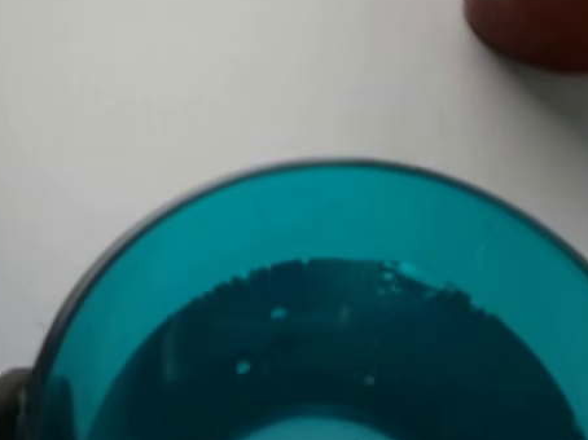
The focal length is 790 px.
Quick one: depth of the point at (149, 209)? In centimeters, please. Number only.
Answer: 21.6
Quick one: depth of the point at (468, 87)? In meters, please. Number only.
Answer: 0.252
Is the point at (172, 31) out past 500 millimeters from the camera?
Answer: no
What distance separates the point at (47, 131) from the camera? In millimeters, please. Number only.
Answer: 231
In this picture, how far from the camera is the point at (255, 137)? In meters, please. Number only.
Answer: 0.234
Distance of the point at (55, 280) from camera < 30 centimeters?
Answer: yes
